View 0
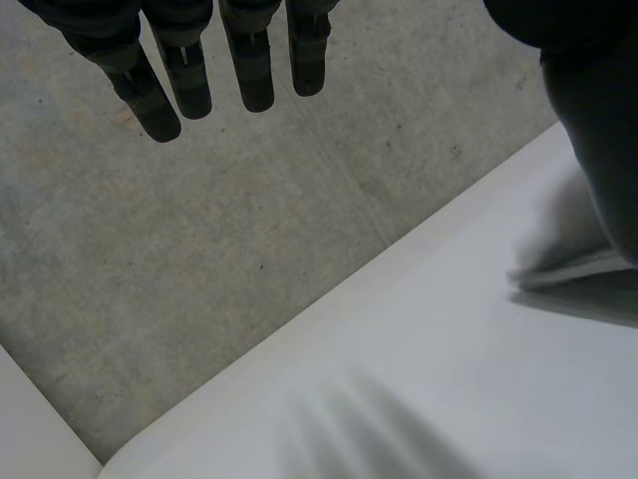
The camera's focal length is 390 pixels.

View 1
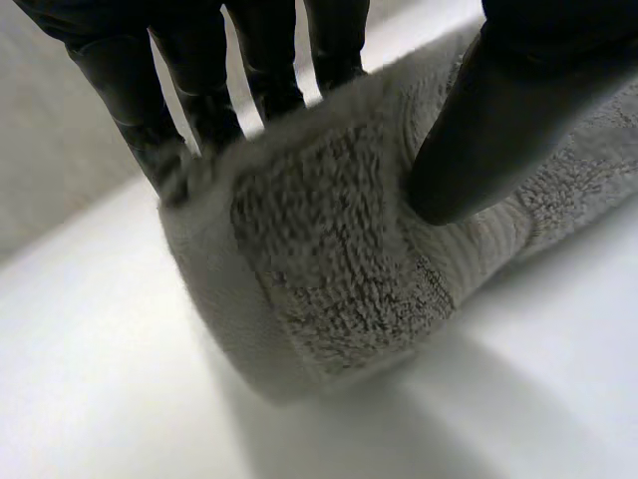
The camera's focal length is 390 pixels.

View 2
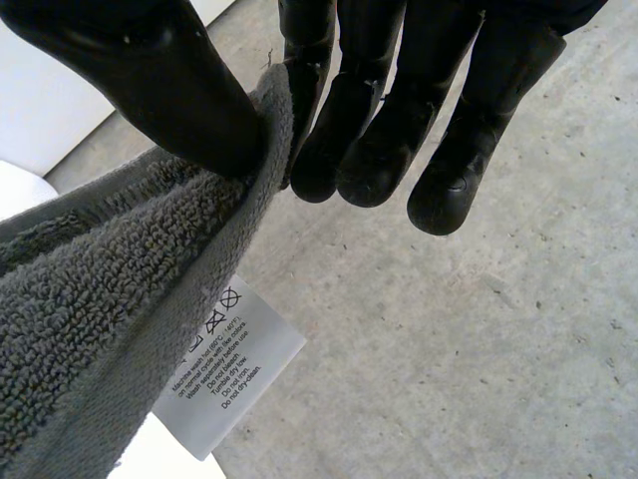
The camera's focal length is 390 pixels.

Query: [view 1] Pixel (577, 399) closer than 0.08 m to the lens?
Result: no
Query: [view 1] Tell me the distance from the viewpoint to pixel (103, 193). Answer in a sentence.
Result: It's roughly 0.618 m from the lens.
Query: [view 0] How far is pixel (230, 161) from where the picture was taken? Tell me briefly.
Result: About 0.631 m.
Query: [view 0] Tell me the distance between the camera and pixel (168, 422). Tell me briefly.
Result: Close to 0.556 m.
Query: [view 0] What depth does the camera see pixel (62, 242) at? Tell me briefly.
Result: Estimated at 0.569 m.
